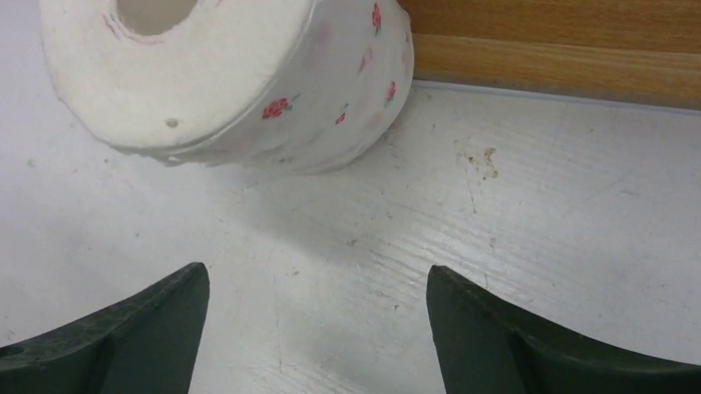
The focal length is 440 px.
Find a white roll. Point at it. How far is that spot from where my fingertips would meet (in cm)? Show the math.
Where the fingertips would meet: at (316, 274), depth ~ 14.9 cm
White roll: at (248, 73), depth ~ 11.8 cm
Forward = object depth - fingertip depth = 11.8 - 14.9 = -3.1 cm
Right of the fingertips ~ -1.8 cm
Down from the fingertips ~ -5.8 cm
Straight-line distance = sqrt(forward**2 + right**2 + down**2) = sqrt((-3.1)**2 + (-1.8)**2 + (-5.8)**2) = 6.8 cm
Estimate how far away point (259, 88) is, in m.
0.119
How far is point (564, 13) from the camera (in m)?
0.195
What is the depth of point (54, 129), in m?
0.312
